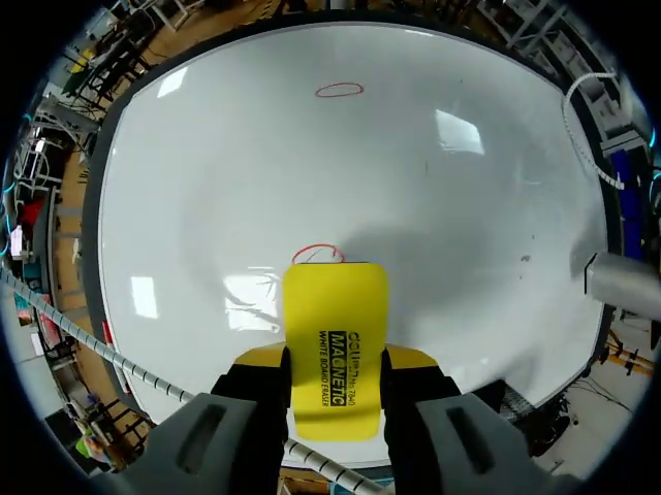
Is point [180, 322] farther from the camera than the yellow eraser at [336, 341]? Yep
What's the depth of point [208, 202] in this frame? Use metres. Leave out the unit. 0.174
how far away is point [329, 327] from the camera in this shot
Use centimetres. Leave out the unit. 9.0
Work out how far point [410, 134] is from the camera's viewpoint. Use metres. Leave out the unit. 0.166
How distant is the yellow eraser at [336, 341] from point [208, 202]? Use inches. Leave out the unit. 6.6
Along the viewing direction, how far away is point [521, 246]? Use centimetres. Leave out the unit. 16.3
